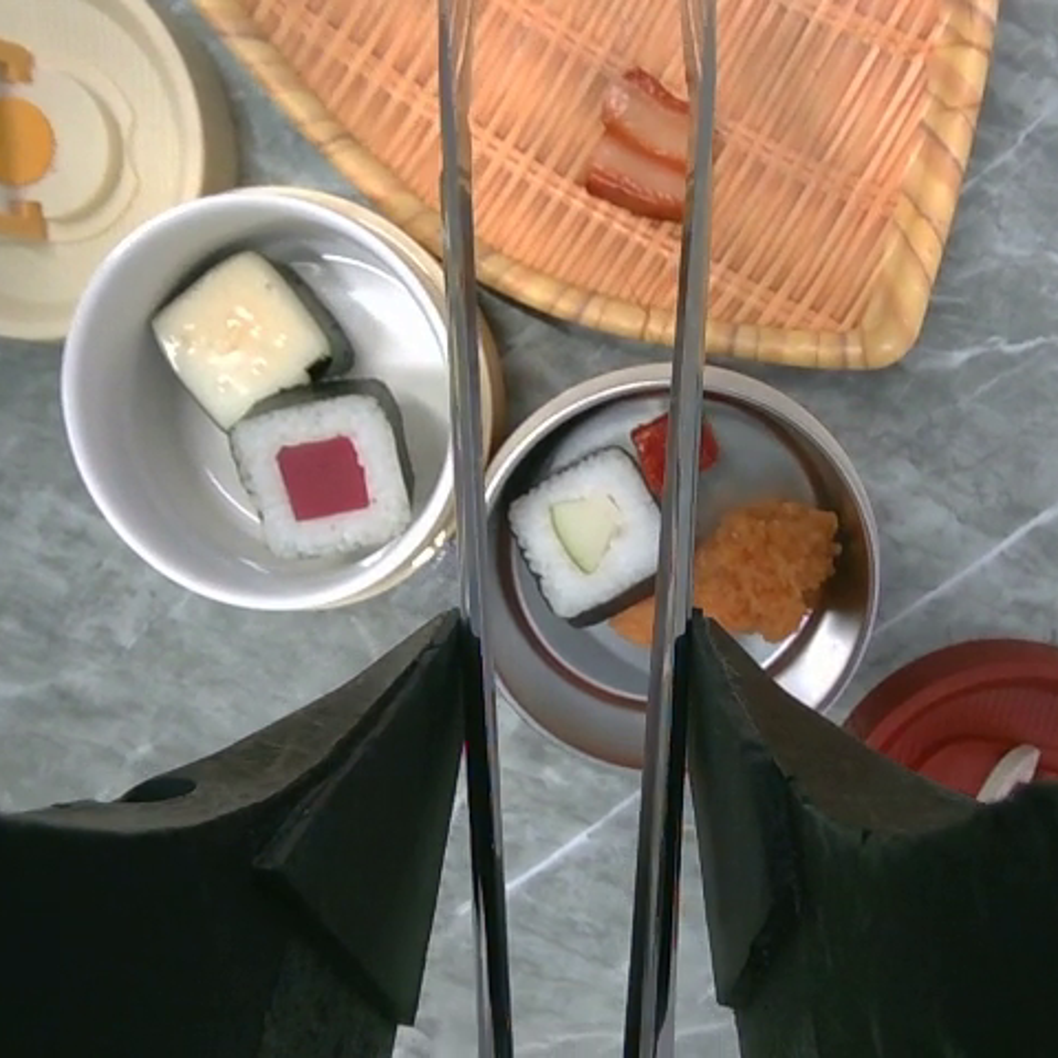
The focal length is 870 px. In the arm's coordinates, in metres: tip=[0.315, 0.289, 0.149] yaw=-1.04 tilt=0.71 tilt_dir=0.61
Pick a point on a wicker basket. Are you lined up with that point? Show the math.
Wicker basket: at (854, 243)
Going straight down, the gripper lands at: (613, 534)
Offset right in the image ~ 0.066 m
Offset up in the image ~ 0.079 m
Image right, in the arm's axes = (cos(yaw), sin(yaw)) = (cos(-1.04), sin(-1.04)) = (0.506, -0.862)
Image up, in the arm's axes = (-sin(yaw), cos(yaw)) = (0.862, 0.506)
Move = offset right * image right + offset up * image up = 0.066 * (0.506, -0.862) + 0.079 * (0.862, 0.506) = (0.101, -0.017) m
New position = tip + move = (0.315, 0.289) + (0.101, -0.017) = (0.416, 0.272) m
Distance to move = sqrt(0.101**2 + (-0.017)**2) = 0.102 m
Lined up (within 0.02 m)? 0.102 >= 0.02, so no
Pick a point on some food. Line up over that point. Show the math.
Food: at (644, 137)
Going straight down, the gripper lands at: (613, 534)
Offset right in the image ~ 0.008 m
Offset up in the image ~ 0.111 m
Image right, in the arm's axes = (cos(yaw), sin(yaw)) = (cos(-1.04), sin(-1.04)) = (0.506, -0.862)
Image up, in the arm's axes = (-sin(yaw), cos(yaw)) = (0.862, 0.506)
Move = offset right * image right + offset up * image up = 0.008 * (0.506, -0.862) + 0.111 * (0.862, 0.506) = (0.100, 0.049) m
New position = tip + move = (0.315, 0.289) + (0.100, 0.049) = (0.415, 0.338) m
Distance to move = sqrt(0.100**2 + 0.049**2) = 0.111 m
Already lined up (within 0.02 m)? 0.111 >= 0.02, so no
